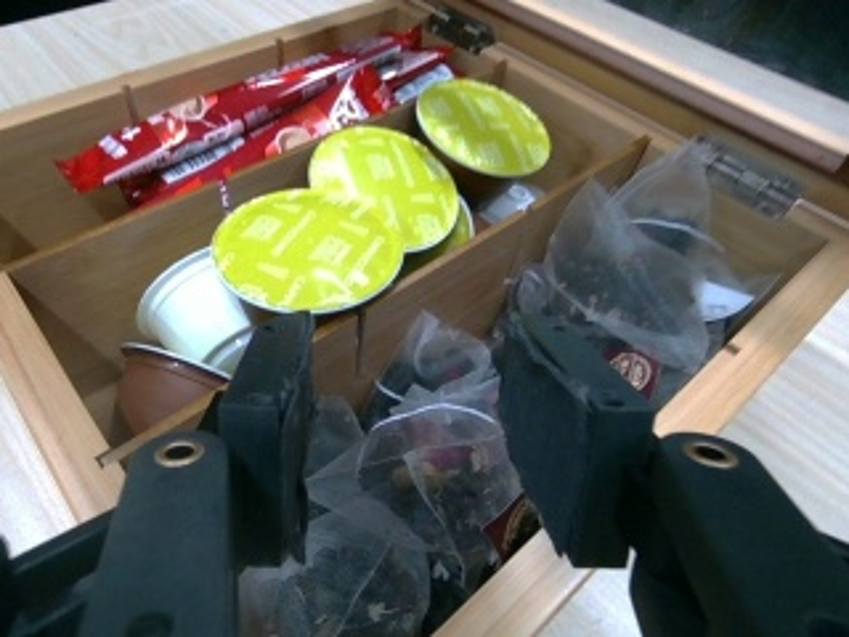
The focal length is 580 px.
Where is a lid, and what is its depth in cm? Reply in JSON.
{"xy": [309, 253], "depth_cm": 15.5}
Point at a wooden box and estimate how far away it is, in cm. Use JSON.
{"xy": [54, 258], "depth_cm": 16.1}
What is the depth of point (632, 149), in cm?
20.8
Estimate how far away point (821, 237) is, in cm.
18.2
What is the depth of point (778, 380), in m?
0.238
